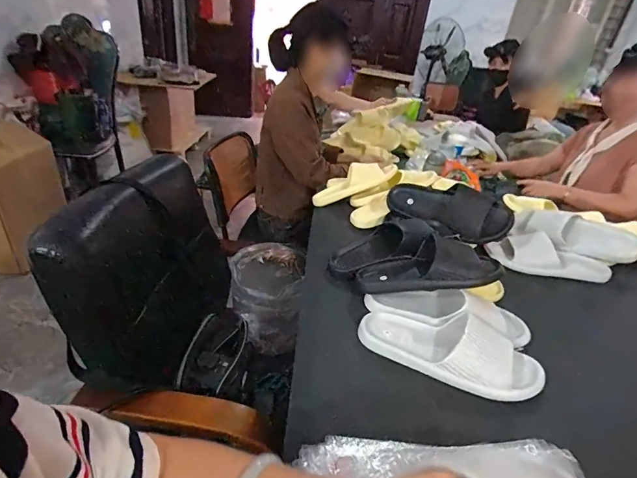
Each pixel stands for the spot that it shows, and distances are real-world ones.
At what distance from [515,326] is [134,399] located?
686mm

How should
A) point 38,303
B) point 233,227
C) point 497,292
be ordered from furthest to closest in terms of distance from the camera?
point 233,227 > point 38,303 > point 497,292

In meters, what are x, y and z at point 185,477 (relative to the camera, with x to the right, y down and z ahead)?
(-0.124, 0.222, 0.338)

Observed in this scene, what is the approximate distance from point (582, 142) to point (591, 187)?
244 mm

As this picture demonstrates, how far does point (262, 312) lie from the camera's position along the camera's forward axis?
1.072 meters

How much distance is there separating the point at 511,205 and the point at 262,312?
2.559 feet

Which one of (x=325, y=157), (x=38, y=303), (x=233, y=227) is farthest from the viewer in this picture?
(x=233, y=227)

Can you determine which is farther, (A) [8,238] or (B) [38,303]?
(A) [8,238]

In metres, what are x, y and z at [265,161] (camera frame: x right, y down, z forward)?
(-0.223, -0.321, 1.565)

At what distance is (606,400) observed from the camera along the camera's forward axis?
0.864 metres

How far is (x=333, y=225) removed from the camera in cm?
110.0

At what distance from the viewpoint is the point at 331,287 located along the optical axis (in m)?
0.755

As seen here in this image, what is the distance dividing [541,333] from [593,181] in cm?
96.2

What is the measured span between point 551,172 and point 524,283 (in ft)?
4.035

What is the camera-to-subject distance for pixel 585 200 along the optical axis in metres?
1.504

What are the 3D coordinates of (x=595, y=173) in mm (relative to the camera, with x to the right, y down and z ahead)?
(1125, -265, 1542)

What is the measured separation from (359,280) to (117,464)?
52.5 cm

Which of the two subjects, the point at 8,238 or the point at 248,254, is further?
the point at 8,238

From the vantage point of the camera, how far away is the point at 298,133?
4.641ft

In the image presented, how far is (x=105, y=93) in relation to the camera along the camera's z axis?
2.215m

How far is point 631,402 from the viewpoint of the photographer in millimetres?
842

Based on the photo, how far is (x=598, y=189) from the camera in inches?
61.14

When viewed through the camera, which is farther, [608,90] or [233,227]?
[233,227]
